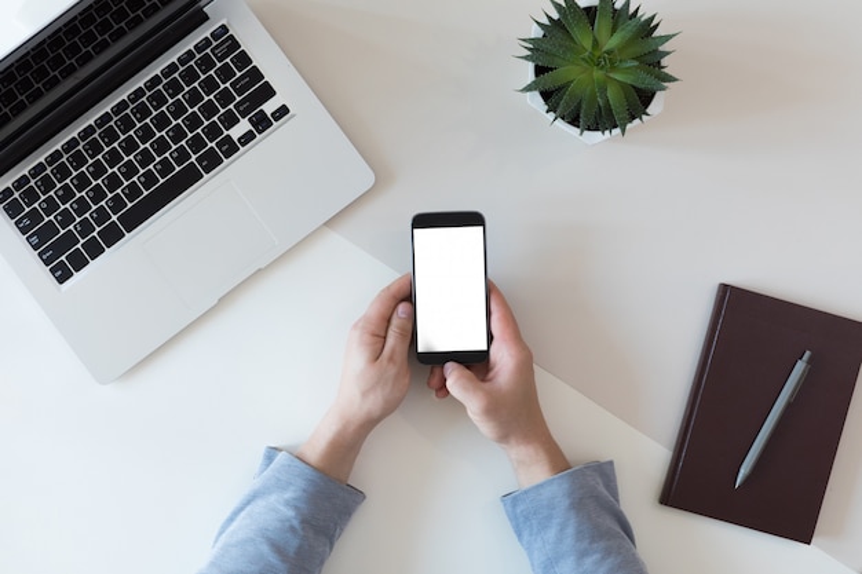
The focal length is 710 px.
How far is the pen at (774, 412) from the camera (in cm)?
77.6
